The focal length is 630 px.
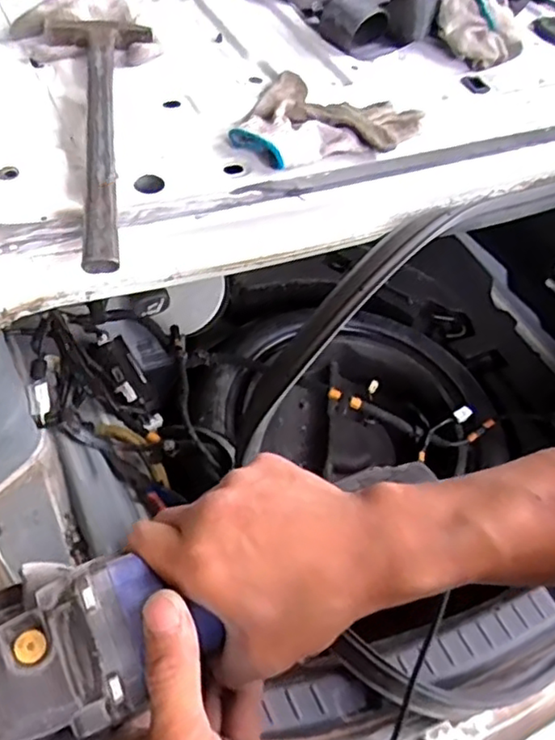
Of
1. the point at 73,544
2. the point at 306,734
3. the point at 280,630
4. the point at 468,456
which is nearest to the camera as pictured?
the point at 280,630

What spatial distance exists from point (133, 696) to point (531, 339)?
3.830 feet

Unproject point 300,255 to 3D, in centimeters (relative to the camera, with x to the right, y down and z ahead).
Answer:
(1.8, -9.3, 50.6)

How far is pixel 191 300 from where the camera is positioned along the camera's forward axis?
1.165 meters

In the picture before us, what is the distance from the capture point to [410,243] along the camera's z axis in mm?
523

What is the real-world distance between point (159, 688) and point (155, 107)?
47.4 centimetres

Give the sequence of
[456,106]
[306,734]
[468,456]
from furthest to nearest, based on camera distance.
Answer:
[468,456] > [456,106] > [306,734]

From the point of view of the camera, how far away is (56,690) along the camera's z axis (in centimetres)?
29.8

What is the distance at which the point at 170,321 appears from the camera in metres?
1.158

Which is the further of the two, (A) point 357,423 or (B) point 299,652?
(A) point 357,423

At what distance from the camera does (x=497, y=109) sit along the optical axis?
67.5cm

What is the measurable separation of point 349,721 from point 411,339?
740 millimetres

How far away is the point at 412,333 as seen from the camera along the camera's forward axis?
1.235 m

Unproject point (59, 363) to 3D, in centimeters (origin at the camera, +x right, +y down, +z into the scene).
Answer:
(-34.2, -1.1, 98.6)

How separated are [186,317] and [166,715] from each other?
0.943m

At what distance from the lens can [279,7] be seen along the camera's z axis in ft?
2.382

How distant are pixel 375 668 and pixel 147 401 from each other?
637mm

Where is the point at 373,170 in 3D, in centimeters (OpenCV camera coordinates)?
(8.3, -17.2, 53.0)

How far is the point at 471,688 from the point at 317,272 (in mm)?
825

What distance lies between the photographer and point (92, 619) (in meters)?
0.290

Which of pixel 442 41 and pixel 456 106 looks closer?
pixel 456 106

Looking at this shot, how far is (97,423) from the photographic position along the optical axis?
3.407ft

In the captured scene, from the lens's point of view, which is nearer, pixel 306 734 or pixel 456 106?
pixel 306 734
